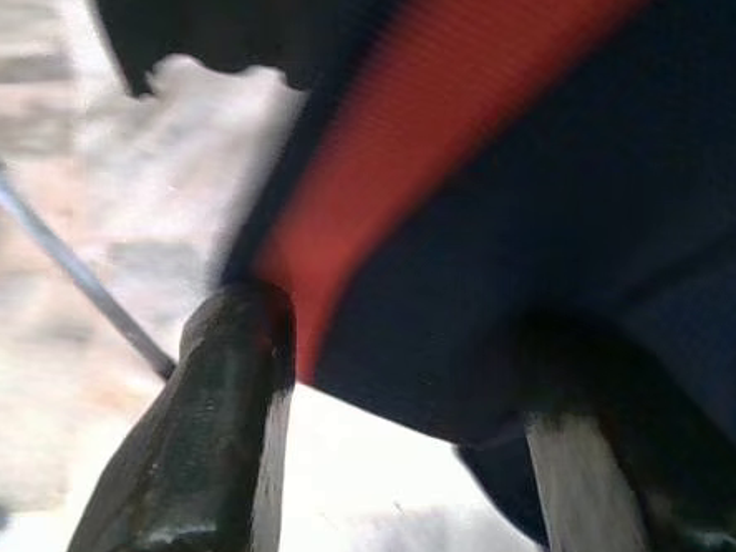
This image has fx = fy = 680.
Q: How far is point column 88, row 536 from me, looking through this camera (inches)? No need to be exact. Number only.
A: 2
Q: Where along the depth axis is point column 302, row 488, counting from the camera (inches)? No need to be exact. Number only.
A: 29
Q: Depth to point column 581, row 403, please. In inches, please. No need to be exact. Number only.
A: 3
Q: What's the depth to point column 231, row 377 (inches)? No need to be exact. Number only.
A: 3
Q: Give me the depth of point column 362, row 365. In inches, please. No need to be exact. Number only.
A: 4
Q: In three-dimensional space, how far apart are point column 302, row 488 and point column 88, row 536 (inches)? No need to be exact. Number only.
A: 28
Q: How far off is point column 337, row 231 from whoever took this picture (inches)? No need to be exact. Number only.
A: 3
